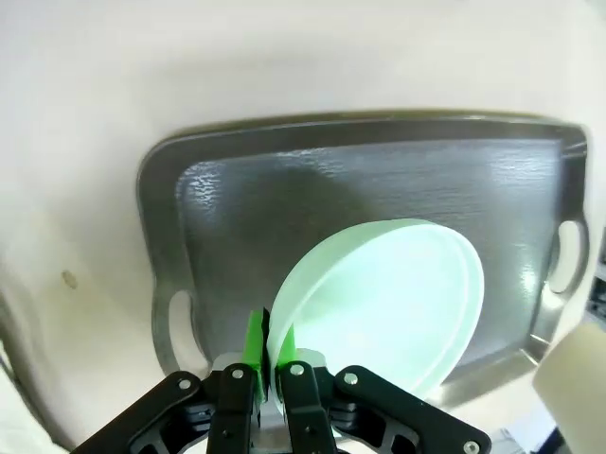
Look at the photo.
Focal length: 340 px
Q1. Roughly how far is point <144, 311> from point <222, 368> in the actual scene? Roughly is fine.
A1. 16 centimetres

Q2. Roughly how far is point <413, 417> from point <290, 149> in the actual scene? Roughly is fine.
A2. 18 centimetres

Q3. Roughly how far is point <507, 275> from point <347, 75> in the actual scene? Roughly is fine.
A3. 24 centimetres

